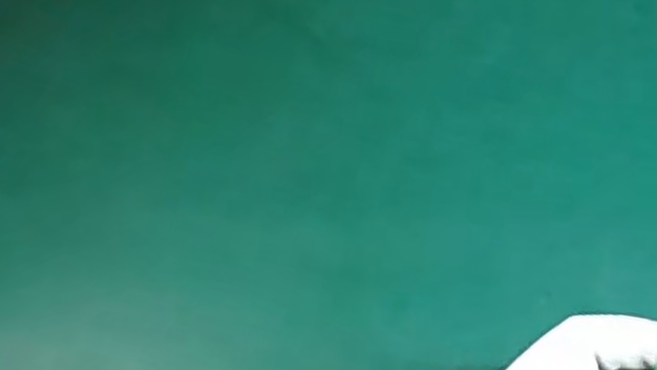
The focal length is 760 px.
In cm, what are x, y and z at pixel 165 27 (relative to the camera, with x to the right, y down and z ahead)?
(-10.0, -9.9, 48.8)

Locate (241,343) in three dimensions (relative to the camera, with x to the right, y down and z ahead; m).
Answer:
(-0.039, 0.074, 0.384)

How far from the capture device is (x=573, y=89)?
40.3 centimetres

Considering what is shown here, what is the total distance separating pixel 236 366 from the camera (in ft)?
1.250

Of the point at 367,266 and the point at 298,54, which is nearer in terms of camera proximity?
the point at 367,266

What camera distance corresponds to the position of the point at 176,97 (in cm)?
45.3

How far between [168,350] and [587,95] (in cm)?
24.9

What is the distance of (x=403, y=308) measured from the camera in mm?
386

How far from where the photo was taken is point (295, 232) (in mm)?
404

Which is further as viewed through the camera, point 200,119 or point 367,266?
point 200,119

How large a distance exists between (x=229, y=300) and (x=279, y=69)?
139mm

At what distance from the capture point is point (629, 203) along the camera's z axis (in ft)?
1.228

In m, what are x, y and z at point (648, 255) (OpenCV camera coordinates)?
(0.158, 0.035, 0.363)

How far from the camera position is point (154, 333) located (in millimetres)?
386

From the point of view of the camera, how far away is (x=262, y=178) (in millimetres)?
418

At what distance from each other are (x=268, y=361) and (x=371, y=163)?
0.112 metres

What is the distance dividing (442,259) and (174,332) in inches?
5.25

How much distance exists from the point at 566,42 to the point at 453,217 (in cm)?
12.1

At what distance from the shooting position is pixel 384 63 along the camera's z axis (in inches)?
17.29

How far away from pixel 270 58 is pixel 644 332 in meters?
0.284
